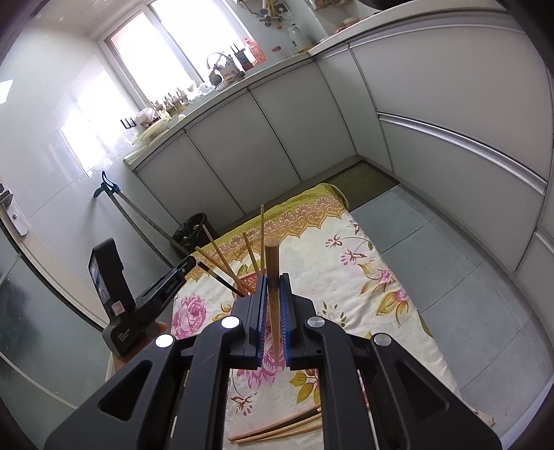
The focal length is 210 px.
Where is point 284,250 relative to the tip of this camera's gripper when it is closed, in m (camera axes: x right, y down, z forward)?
(0.028, 0.021, 0.437)

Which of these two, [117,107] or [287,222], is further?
[117,107]

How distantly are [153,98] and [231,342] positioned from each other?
78.72 inches

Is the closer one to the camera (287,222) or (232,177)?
(287,222)

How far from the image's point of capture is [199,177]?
1151mm

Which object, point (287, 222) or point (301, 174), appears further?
point (301, 174)

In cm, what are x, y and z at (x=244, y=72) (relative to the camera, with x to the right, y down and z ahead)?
(-20.6, -114.2, 124.6)

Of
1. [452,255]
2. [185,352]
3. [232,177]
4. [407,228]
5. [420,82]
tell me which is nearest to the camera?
[185,352]

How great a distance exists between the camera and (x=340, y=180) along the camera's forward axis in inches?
49.25

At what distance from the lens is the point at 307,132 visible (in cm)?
111.0

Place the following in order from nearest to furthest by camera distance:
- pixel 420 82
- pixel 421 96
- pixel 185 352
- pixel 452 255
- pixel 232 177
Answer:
pixel 185 352, pixel 420 82, pixel 421 96, pixel 452 255, pixel 232 177

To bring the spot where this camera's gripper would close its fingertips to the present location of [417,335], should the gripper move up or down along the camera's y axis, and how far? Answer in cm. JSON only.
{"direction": "down", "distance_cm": 13.1}

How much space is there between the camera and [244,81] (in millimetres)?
895

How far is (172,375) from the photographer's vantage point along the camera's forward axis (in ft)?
0.18

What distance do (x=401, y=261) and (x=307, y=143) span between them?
813 mm

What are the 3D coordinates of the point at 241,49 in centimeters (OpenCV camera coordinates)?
(-24.5, -138.7, 120.2)

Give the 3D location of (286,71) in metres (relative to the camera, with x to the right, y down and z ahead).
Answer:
(0.068, -0.823, 0.898)

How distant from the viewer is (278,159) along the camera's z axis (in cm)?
117.7

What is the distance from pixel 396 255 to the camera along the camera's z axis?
71.0 centimetres

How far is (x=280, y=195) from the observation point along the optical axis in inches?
51.50

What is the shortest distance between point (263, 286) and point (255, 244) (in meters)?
0.53

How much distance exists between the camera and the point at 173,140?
100.8cm

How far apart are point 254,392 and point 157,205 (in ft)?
3.81

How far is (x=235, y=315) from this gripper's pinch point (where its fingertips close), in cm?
4.3

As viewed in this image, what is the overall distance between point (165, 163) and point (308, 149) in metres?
0.83

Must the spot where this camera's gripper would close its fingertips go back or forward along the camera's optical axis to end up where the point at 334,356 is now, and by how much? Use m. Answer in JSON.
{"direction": "back", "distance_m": 0.070}

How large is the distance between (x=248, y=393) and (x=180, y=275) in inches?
11.03
